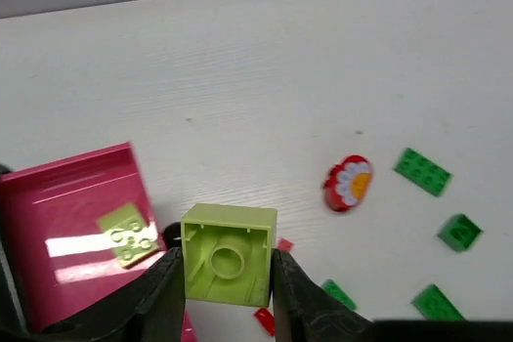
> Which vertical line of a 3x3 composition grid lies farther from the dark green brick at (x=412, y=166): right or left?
Left
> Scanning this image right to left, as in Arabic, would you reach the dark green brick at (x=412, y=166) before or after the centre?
Before
